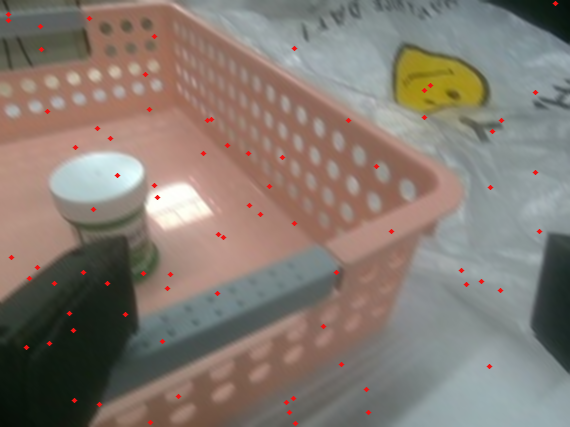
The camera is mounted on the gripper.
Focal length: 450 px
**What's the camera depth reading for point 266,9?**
363 millimetres

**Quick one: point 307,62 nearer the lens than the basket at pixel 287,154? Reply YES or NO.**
NO

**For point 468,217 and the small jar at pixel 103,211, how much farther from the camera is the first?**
89 millimetres

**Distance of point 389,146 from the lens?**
181 millimetres

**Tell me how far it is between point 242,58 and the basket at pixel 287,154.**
65 millimetres

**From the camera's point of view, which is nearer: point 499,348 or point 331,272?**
point 331,272

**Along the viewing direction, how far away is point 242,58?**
263 millimetres

